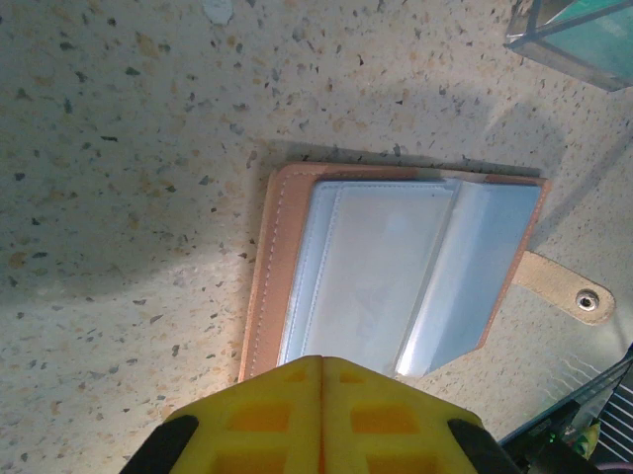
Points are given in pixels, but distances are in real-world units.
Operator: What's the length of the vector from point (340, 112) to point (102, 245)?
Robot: 2.9 inches
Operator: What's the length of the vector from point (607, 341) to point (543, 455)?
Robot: 6.3 inches
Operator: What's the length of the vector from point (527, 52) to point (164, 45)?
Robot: 5.4 inches
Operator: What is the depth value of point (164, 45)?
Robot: 3.2 inches
